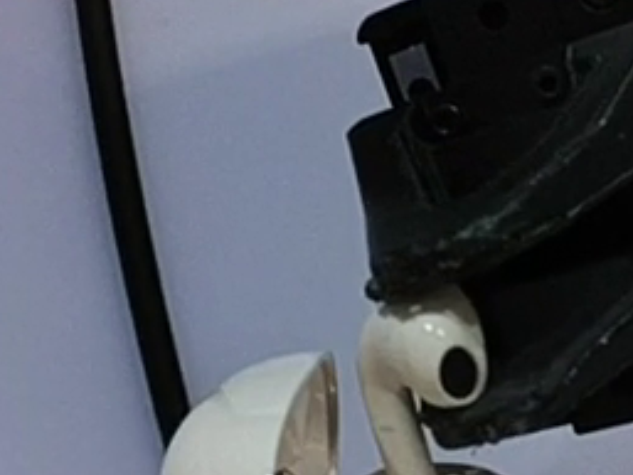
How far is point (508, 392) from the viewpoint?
9.6 centimetres

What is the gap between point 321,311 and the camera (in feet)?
2.786

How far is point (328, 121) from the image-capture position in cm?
81.8

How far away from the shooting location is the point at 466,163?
15.0cm

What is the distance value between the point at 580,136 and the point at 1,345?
699 millimetres

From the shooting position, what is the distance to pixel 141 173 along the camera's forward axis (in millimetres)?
908

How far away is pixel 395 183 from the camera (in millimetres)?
147

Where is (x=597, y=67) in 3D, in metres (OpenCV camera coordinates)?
(0.046, -0.028, 0.132)

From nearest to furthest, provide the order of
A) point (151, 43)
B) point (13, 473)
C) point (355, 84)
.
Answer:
1. point (13, 473)
2. point (355, 84)
3. point (151, 43)

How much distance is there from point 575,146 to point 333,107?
71.4 centimetres

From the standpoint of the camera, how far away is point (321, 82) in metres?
0.815

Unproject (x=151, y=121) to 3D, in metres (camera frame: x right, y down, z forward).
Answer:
(-0.178, -0.124, 0.894)

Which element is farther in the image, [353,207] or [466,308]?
[353,207]

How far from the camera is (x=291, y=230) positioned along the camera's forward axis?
84.9 cm

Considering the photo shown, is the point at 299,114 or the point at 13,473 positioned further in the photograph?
the point at 299,114

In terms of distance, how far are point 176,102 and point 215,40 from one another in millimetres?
79

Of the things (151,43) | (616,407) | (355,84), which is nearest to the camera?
(616,407)

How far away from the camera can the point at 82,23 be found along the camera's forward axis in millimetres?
888

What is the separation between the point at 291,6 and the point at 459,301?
757mm

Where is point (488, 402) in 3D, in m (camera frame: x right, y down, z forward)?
(0.020, 0.019, 0.095)

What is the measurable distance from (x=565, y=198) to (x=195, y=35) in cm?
79.9

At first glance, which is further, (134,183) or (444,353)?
(134,183)

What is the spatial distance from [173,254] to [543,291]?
2.687 feet
